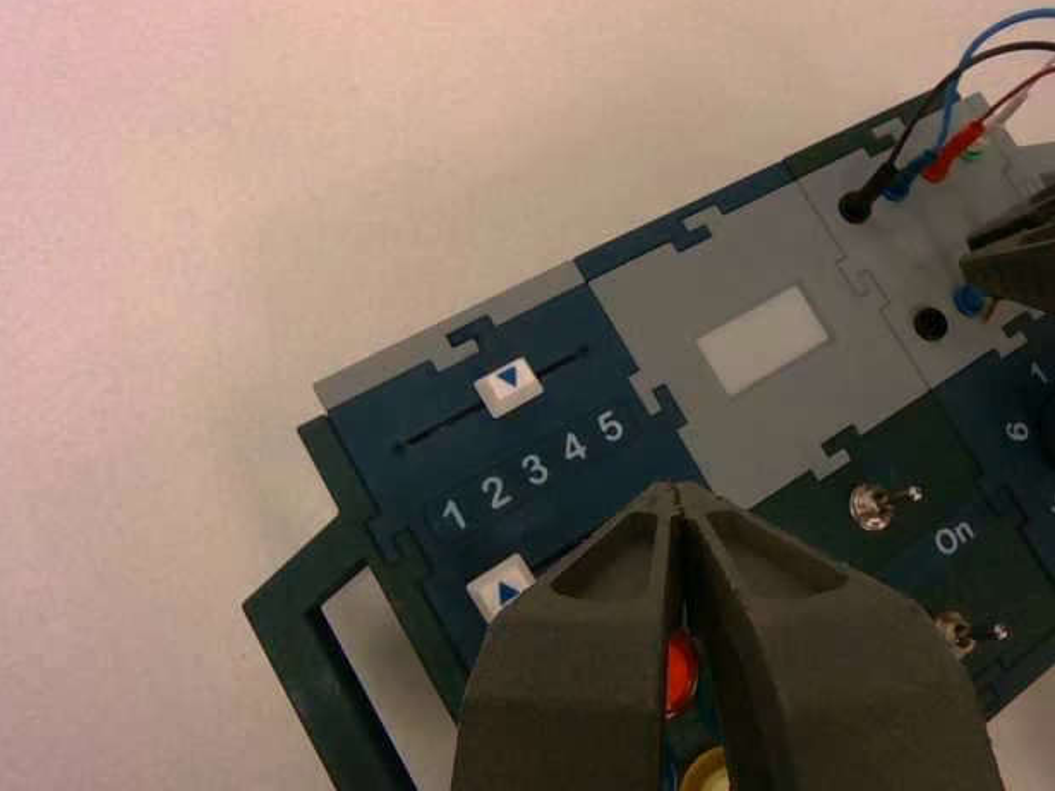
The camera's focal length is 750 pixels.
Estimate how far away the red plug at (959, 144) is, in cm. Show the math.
Real span ≈ 3.1 cm
Endpoints: (929, 180), (980, 120)
Apparent span = √((980 − 929)² + (180 − 120)²) = 79 px
Distance from the camera = focal length × real span ÷ apparent span = 750 × 3.1 ÷ 79 = 29.4 cm
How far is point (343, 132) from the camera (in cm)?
35.3
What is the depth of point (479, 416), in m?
0.248
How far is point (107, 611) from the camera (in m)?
0.286
